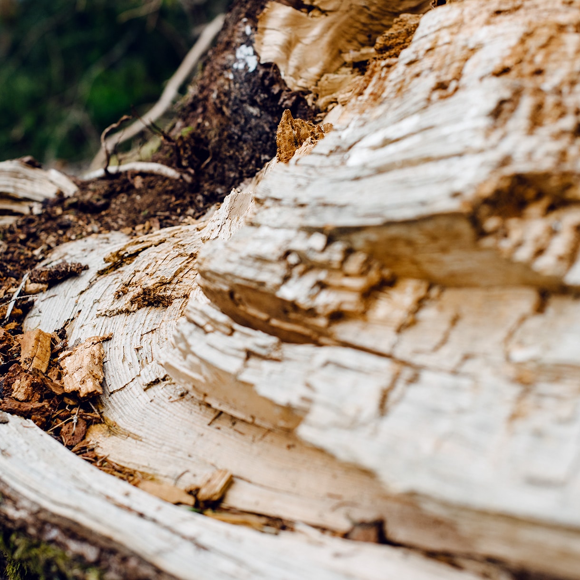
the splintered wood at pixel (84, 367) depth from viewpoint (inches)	12.7
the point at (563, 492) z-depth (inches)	7.3
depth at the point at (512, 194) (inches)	8.5
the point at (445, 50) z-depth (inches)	10.5
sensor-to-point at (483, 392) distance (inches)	8.3
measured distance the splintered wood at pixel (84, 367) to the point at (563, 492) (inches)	9.6
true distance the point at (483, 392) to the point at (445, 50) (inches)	6.5
